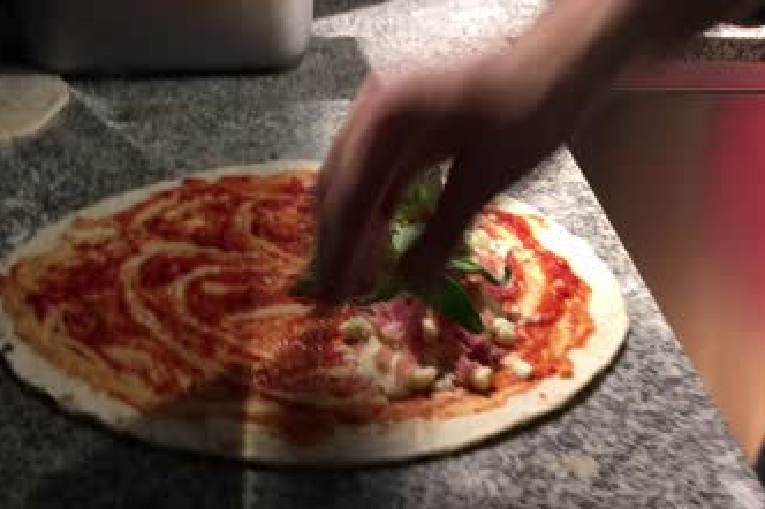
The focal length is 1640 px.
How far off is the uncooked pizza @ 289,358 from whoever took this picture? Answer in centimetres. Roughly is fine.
85 centimetres

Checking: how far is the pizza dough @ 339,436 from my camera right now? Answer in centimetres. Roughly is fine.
79 centimetres

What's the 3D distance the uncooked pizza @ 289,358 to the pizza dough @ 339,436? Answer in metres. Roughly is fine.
0.07 metres

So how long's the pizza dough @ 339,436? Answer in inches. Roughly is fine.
11 inches

